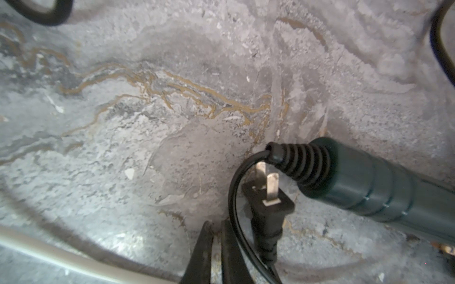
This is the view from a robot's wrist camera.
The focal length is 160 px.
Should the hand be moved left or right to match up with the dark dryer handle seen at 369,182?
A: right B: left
A

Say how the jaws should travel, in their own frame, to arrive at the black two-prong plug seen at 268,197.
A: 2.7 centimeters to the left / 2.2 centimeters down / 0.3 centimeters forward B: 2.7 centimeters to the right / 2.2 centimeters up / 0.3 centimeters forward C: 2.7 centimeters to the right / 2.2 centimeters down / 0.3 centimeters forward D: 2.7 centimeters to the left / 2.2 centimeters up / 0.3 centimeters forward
B

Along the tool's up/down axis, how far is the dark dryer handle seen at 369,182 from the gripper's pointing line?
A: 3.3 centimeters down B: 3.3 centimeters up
B

